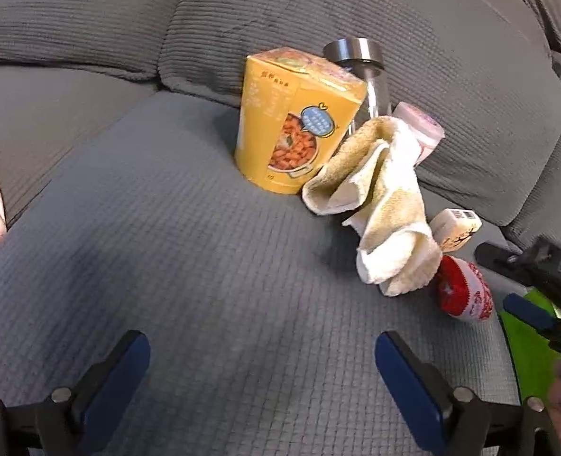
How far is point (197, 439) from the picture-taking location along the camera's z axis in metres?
0.108

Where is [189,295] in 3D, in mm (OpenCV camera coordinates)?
(-53, 39, 161)

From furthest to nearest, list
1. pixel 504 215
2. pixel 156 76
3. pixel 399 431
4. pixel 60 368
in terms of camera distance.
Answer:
pixel 504 215
pixel 156 76
pixel 399 431
pixel 60 368

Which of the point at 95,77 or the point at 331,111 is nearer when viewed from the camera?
the point at 331,111

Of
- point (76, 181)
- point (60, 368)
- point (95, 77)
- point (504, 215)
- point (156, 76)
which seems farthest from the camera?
point (504, 215)

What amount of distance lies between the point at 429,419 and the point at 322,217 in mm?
204

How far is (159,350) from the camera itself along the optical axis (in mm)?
133

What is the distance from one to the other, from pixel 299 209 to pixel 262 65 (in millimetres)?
125

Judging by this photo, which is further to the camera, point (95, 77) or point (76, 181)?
point (95, 77)

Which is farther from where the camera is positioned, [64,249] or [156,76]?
[156,76]

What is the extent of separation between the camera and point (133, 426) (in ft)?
0.328

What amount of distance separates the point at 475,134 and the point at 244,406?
0.427m

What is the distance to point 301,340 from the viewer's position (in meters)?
0.167

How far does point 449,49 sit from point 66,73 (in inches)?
19.32

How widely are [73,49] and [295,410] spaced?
1.469ft

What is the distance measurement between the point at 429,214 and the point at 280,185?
0.222 m

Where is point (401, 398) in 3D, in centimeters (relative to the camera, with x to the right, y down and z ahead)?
(4.4, 5.9, 8.3)

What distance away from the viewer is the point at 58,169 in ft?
0.640

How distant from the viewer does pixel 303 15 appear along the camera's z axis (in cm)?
27.7

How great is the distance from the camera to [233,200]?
232 mm

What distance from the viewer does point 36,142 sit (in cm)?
19.2

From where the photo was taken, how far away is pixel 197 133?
0.940ft

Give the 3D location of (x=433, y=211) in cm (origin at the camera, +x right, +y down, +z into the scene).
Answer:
(21.1, -2.6, 36.4)
